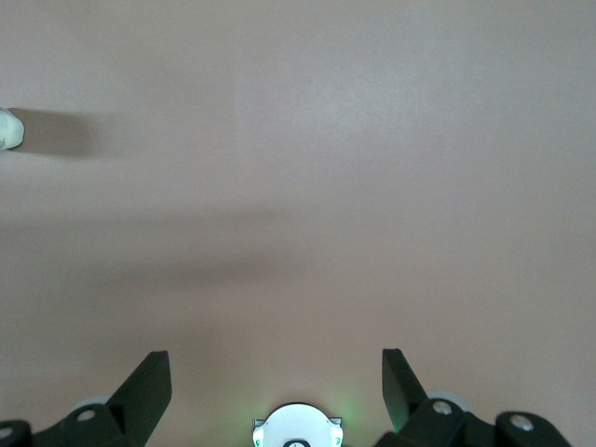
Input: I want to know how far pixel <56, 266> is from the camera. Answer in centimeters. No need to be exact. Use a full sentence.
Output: From the viewpoint of this photo, pixel <56, 266> is 68 centimeters away.
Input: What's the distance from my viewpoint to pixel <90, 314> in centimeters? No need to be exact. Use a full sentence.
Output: The image puts pixel <90, 314> at a depth of 70 centimeters.
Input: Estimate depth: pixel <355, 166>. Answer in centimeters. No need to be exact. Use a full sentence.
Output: The estimated depth of pixel <355, 166> from the camera is 65 centimeters.
